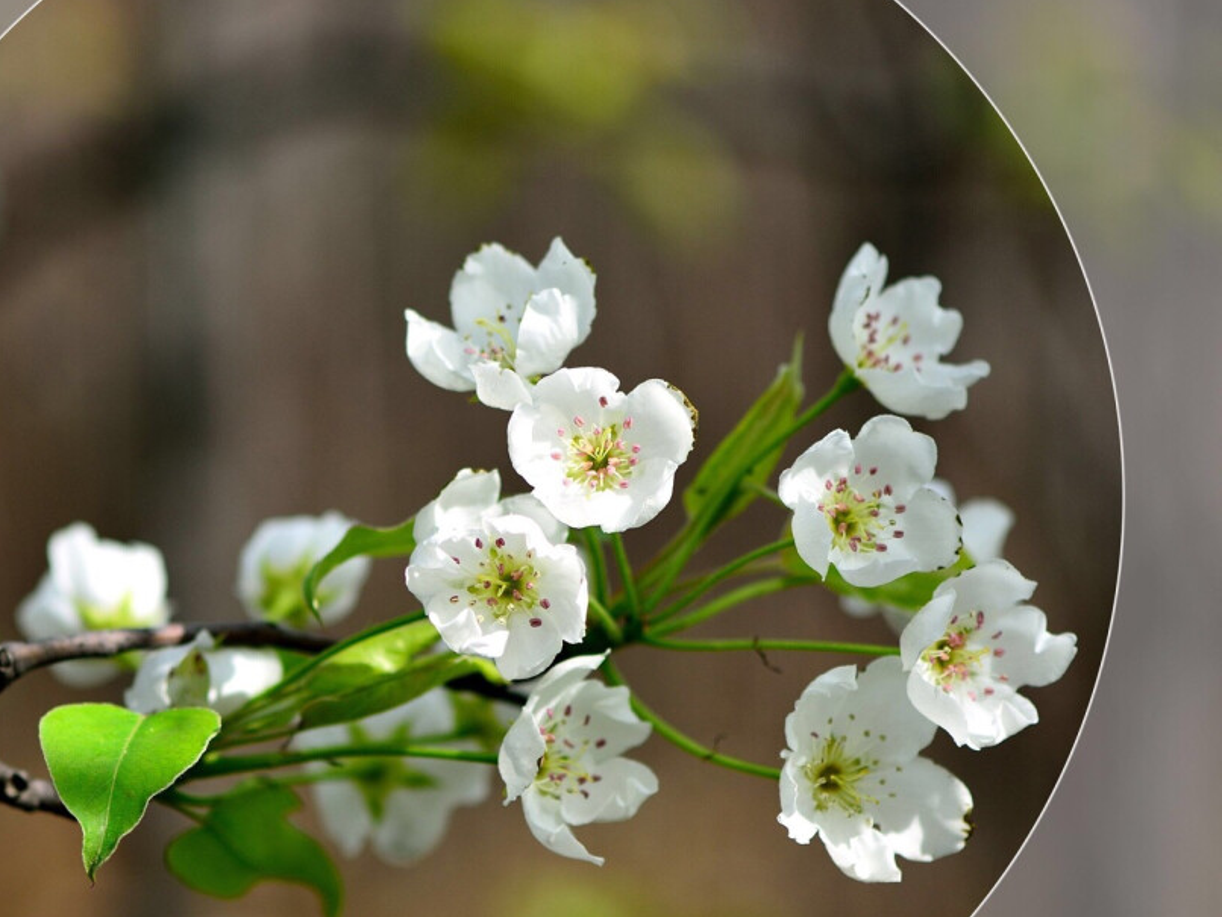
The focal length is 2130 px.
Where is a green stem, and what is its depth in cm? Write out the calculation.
Pixel: (329, 755)
Opposite edges: (187, 776), (496, 755)
Size in pixels = sqrt((496 - 187)^2 + (776 - 755)^2) = 310 px
Physical size ≈ 4.9 cm
Depth = focal length * physical size / size in pixels = 2130 * 4.9 / 310 = 33.7 cm
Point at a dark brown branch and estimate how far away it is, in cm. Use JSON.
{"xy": [46, 654], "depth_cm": 32.4}
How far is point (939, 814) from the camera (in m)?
0.324
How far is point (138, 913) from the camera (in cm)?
45.2
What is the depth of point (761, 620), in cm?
38.3
